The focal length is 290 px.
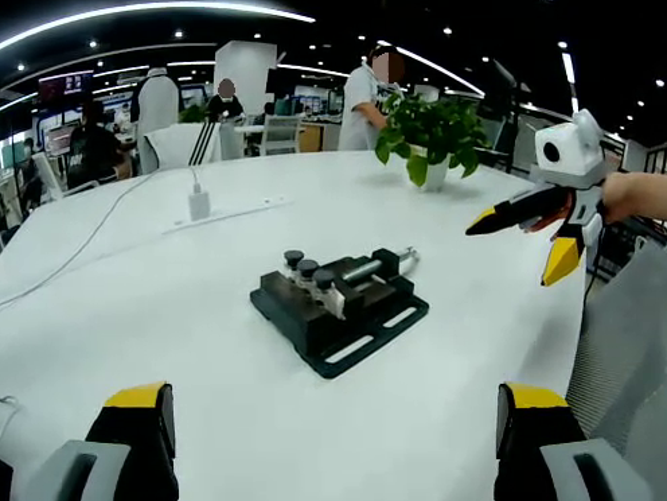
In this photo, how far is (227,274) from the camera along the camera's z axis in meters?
0.338

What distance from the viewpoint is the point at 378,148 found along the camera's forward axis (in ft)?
2.562

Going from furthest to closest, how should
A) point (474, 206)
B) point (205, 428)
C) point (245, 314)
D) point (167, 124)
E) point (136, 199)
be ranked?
point (167, 124) → point (474, 206) → point (136, 199) → point (245, 314) → point (205, 428)

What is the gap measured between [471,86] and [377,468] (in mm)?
6346

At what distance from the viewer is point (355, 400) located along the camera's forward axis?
7.66 inches

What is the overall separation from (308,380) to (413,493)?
0.121 m

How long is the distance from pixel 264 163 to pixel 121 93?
17.897 feet

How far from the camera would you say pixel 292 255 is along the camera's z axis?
0.260 m

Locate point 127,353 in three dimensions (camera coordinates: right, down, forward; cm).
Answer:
(-19.3, 9.3, 20.1)

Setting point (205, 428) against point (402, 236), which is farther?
point (402, 236)

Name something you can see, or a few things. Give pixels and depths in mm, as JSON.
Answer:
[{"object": "black vise", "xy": [340, 306], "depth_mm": 237}, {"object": "potted plant", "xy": [430, 135], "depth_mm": 715}]

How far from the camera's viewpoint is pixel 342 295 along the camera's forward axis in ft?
0.778

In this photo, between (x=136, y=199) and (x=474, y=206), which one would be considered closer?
(x=136, y=199)

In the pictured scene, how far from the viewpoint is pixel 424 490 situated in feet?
0.414

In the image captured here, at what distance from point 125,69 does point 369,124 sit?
17.940 feet

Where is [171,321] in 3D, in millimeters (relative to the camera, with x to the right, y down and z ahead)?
(-166, 70, 250)

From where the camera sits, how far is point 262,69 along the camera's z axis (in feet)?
14.620

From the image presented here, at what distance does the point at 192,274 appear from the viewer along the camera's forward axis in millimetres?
331
